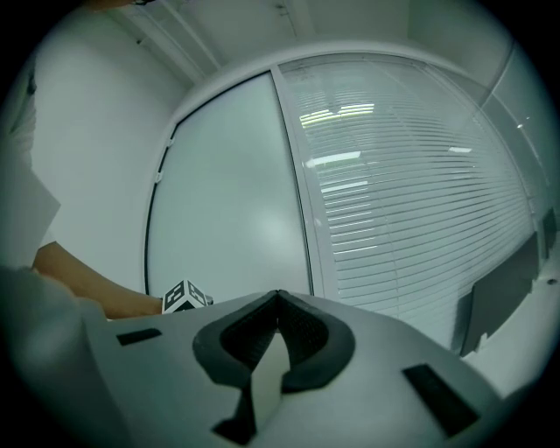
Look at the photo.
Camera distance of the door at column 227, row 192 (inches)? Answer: That's 16.9 in.
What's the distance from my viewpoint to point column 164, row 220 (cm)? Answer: Roughly 53.4 cm.
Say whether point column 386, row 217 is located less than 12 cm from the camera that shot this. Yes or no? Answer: No
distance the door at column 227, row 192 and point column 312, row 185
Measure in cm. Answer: Around 28.3 cm, point to point.
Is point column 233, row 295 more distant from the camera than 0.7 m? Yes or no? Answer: No
